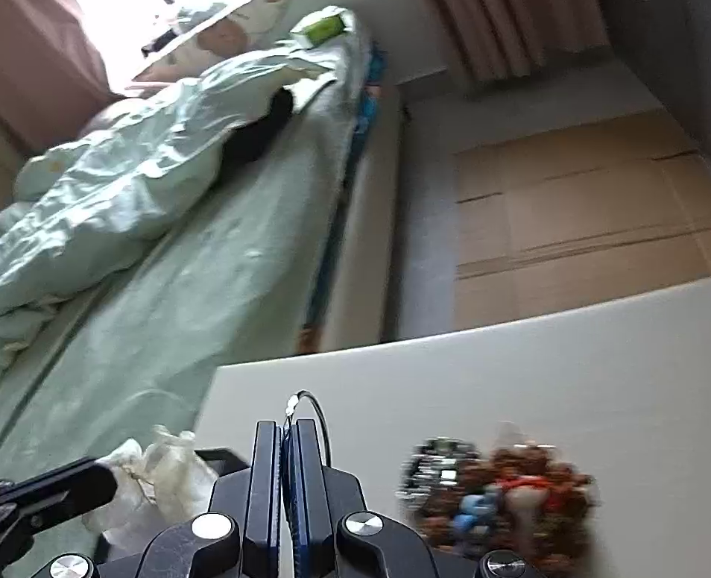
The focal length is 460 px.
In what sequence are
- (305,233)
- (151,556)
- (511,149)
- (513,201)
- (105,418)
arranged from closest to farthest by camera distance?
(151,556) < (105,418) < (305,233) < (513,201) < (511,149)

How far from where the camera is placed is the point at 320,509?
8.2cm

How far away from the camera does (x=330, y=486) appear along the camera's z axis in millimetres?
92

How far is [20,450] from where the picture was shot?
1.533 ft

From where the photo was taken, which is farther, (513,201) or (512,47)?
(512,47)

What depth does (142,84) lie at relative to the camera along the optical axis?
162.2cm

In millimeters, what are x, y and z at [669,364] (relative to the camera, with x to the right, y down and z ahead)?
(190, 40, 224)

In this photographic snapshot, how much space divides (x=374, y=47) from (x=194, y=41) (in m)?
0.731

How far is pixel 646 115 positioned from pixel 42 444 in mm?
1503

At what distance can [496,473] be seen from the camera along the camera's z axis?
21.5cm

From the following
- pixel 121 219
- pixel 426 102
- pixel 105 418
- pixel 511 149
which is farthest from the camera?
pixel 426 102

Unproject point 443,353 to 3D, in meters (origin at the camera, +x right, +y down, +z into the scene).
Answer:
(0.062, 0.043, 0.312)

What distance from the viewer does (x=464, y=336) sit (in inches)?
12.33

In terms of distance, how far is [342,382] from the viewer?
334 mm

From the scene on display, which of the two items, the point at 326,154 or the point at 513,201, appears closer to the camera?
the point at 326,154

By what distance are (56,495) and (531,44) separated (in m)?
1.587

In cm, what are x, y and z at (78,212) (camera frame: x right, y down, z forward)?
(-51.5, -15.4, 74.6)

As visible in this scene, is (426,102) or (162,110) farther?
(426,102)

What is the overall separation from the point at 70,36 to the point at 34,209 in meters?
0.870

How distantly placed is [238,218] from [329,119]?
33.3 cm

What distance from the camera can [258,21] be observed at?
1454mm

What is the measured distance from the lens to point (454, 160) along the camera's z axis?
1.278 meters

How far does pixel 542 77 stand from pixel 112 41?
5.974 ft
